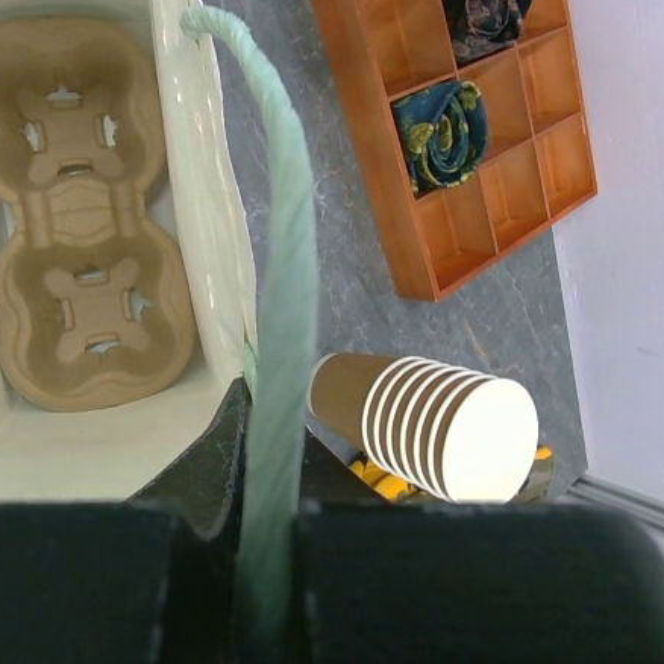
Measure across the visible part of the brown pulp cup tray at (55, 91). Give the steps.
Actual size ~ 21.7 cm
Opposite edges: (44, 17), (108, 405)
Size in pixels = sqrt((108 - 44)**2 + (405 - 17)**2) = 393 px
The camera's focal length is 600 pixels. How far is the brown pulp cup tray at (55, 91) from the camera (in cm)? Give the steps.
Depth = focal length * actual size / size in pixels = 600 * 21.7 / 393 = 33.1 cm
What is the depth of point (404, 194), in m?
0.48
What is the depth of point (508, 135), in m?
0.57
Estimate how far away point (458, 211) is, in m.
0.56
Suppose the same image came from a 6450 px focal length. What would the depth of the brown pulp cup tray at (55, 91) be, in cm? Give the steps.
Depth = focal length * actual size / size in pixels = 6450 * 21.7 / 393 = 356.1 cm
